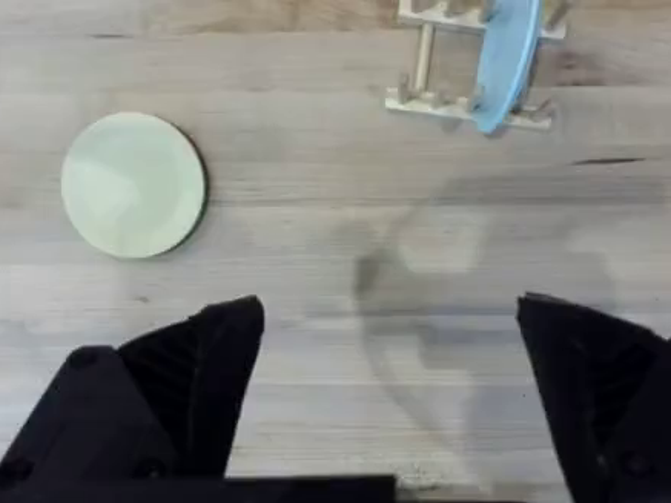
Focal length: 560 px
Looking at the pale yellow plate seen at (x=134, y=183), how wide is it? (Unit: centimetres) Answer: 12.1cm
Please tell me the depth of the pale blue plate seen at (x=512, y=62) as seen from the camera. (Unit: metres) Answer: 0.341m
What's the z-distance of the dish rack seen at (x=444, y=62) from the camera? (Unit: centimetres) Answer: 43.6cm
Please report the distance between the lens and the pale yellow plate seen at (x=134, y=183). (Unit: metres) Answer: 0.452m
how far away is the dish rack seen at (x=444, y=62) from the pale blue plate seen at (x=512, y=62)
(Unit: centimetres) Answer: 10.6cm
